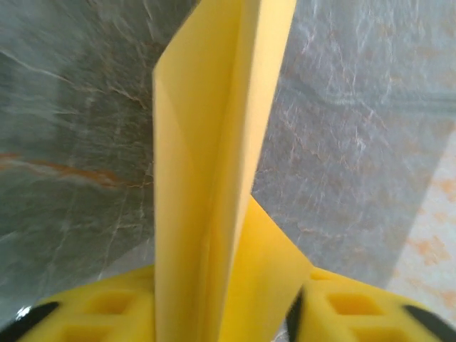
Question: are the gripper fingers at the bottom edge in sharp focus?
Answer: no, they're blurry

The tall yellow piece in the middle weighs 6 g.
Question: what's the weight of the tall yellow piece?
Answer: 6 g

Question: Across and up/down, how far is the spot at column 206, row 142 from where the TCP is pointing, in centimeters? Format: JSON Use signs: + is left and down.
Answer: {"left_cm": 0.8, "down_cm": -4.2}

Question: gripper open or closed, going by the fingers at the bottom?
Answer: open, fingers apart

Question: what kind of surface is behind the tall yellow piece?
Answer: grey veined, marble-like surface

